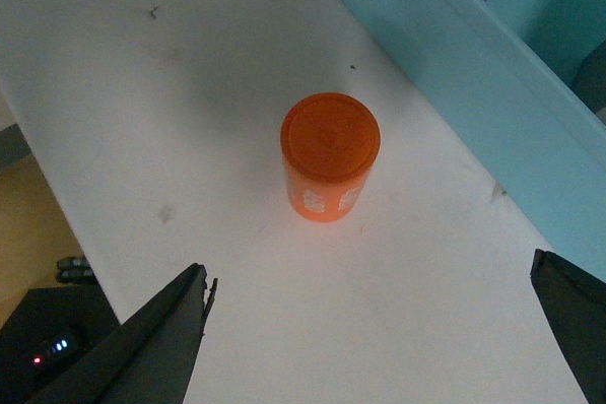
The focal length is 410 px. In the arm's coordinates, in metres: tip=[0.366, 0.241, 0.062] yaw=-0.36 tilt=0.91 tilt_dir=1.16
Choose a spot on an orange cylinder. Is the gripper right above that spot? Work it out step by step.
Orange cylinder: pixel (331, 131)
Where the gripper would land: (317, 308)
Offset right in the image: about 0.000 m
Offset up in the image: about 0.068 m
Image right, in the arm's axes = (cos(yaw), sin(yaw)) = (cos(-0.36), sin(-0.36)) = (0.936, -0.352)
Image up, in the arm's axes = (-sin(yaw), cos(yaw)) = (0.352, 0.936)
Move = offset right * image right + offset up * image up = 0.000 * (0.936, -0.352) + 0.068 * (0.352, 0.936) = (0.024, 0.064) m
New position = tip + move = (0.366, 0.241) + (0.024, 0.064) = (0.390, 0.305) m
Distance to move = sqrt(0.024^2 + 0.064^2) = 0.068 m
Lined up (within 0.02 m)? 0.068 >= 0.02, so no
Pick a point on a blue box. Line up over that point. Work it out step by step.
Blue box: pixel (571, 177)
Where the gripper would land: (317, 308)
Offset right in the image: about 0.117 m
Offset up in the image: about 0.057 m
Image right, in the arm's axes = (cos(yaw), sin(yaw)) = (cos(-0.36), sin(-0.36)) = (0.936, -0.352)
Image up, in the arm's axes = (-sin(yaw), cos(yaw)) = (0.352, 0.936)
Move = offset right * image right + offset up * image up = 0.117 * (0.936, -0.352) + 0.057 * (0.352, 0.936) = (0.130, 0.012) m
New position = tip + move = (0.366, 0.241) + (0.130, 0.012) = (0.496, 0.253) m
Distance to move = sqrt(0.130^2 + 0.012^2) = 0.131 m
Lined up before moving (within 0.02 m)? 0.131 >= 0.02, so no
